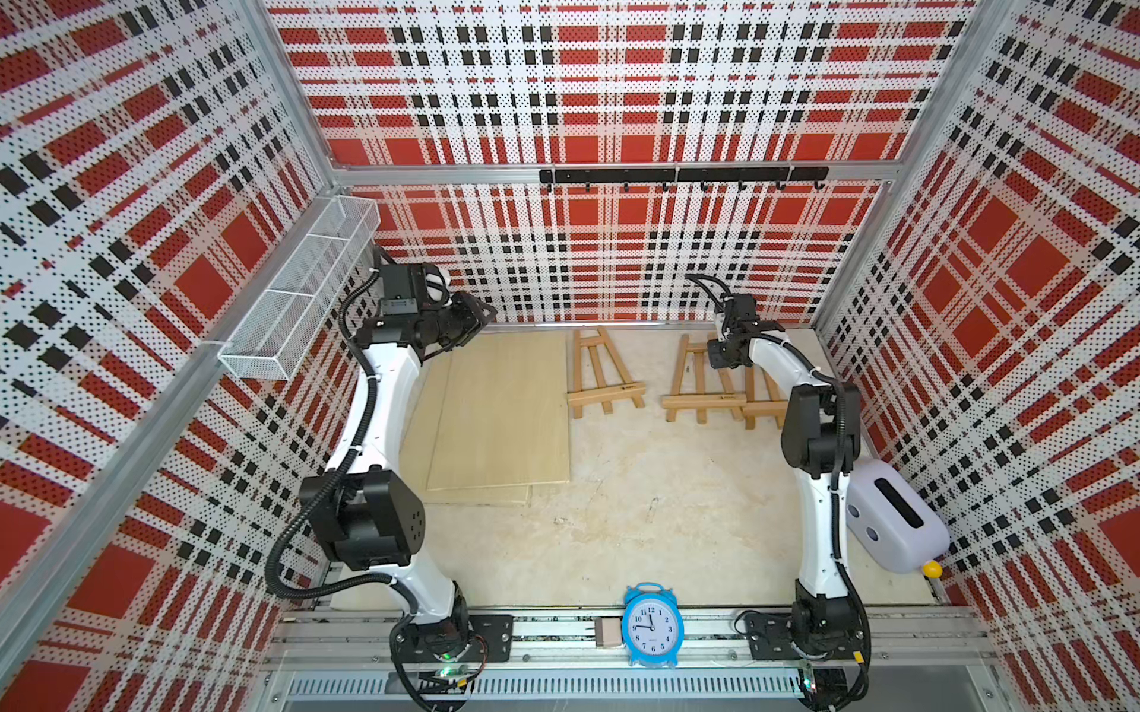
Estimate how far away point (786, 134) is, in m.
0.87
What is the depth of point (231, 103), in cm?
68.6
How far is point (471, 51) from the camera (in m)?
0.76
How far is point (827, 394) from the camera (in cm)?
65.6
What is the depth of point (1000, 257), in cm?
71.3
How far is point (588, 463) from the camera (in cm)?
96.9
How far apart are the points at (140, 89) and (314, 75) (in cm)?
30.5
